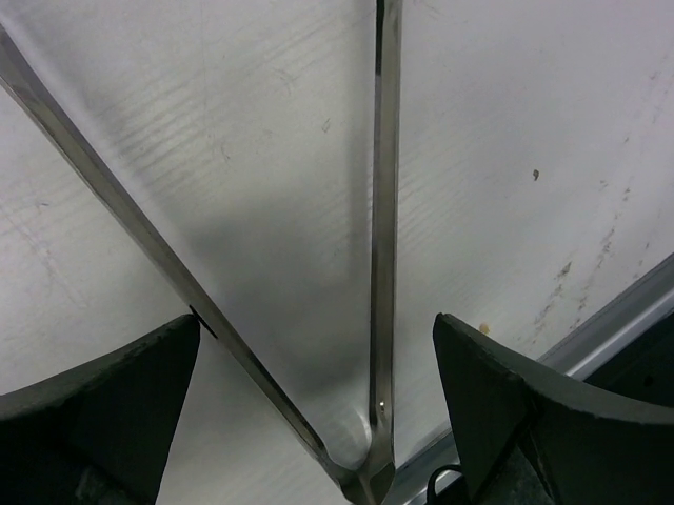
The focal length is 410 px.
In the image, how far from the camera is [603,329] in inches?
8.28

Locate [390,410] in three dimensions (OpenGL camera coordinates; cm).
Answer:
(2.1, -7.2, -18.9)

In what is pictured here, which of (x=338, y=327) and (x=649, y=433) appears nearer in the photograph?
(x=649, y=433)

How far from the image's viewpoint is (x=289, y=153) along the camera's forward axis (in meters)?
0.159

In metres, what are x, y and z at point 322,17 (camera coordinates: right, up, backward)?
(-0.008, 0.090, -0.154)

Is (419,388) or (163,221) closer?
(163,221)

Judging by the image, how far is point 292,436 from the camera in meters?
0.179

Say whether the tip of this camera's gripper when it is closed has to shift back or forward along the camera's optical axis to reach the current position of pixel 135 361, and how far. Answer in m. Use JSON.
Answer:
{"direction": "back", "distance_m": 0.049}

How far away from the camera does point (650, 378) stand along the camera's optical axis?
214 millimetres

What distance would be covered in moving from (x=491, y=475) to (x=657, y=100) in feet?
0.660

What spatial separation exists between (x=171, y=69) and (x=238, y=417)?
5.42 inches

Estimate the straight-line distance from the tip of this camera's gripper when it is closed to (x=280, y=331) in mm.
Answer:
29

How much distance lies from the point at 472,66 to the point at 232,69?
0.323 ft

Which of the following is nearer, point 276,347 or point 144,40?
point 144,40

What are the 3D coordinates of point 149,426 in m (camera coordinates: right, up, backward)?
(-0.050, -0.044, -0.104)

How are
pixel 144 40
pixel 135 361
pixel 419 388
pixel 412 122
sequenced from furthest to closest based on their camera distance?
pixel 419 388 > pixel 412 122 > pixel 144 40 > pixel 135 361

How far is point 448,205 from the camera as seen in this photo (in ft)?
0.589

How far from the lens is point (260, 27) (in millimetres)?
150

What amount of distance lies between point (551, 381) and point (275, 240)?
0.360 feet

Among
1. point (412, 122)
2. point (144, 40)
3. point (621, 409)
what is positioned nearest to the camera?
point (621, 409)

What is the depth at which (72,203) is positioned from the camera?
0.472 ft

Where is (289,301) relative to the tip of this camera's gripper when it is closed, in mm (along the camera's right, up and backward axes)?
(-14, 6, -21)

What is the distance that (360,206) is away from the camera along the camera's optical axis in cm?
17.0

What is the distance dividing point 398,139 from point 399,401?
4.62 inches

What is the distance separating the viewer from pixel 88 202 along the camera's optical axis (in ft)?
0.476

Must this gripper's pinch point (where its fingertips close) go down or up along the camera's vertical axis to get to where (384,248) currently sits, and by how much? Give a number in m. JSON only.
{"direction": "up", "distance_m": 0.027}

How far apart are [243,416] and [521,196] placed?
0.157m
